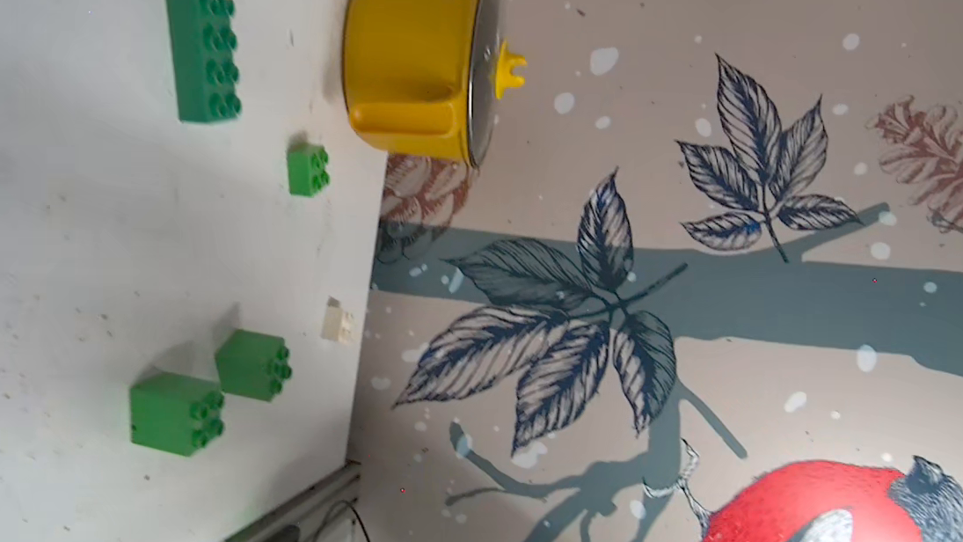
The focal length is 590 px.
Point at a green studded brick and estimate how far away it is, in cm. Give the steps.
Pixel: (175, 401)
Endpoints: (169, 451), (182, 375)
Apparent size = sqrt((182 - 169)**2 + (451 - 375)**2) = 77 px
True size ~ 4.2 cm
Distance from the camera = focal length * true size / apparent size = 590 * 4.2 / 77 = 32.2 cm
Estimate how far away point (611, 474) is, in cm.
70.2
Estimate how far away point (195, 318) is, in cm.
38.1
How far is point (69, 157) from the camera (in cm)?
26.8
